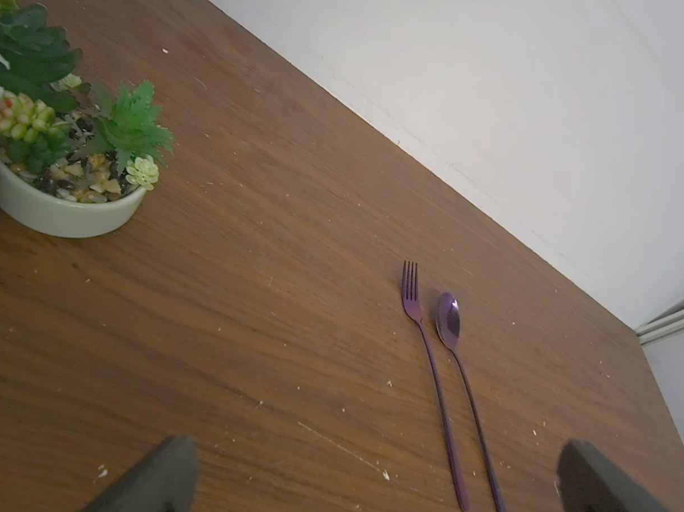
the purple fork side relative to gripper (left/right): Right.
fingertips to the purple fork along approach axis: 30.0 centimetres.
